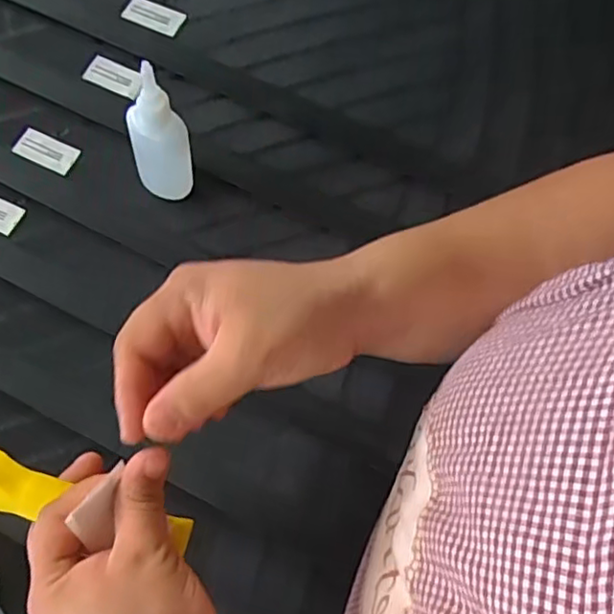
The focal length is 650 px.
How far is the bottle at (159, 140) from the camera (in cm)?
46.3
